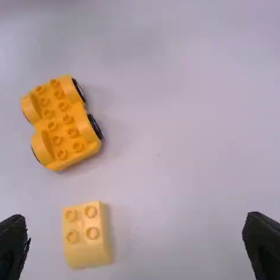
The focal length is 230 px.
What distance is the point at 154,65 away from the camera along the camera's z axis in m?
0.25

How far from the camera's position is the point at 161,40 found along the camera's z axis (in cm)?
26.0

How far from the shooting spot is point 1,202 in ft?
0.68

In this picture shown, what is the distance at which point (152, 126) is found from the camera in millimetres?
218

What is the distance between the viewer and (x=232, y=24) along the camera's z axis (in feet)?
0.84

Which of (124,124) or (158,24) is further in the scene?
(158,24)

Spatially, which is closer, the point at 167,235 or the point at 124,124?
the point at 167,235

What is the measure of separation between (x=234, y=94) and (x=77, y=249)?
0.629ft

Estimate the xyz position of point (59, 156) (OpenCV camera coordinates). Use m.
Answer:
(-0.070, 0.014, 0.197)

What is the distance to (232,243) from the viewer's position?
0.556 feet

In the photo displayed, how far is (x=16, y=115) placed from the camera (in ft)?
0.80

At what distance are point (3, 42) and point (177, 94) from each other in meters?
0.24

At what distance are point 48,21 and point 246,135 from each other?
28.2 cm

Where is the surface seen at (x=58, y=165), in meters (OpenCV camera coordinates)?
(-0.071, 0.023, 0.196)

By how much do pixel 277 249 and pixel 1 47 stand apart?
1.153ft

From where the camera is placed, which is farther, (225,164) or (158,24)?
(158,24)

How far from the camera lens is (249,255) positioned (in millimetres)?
92
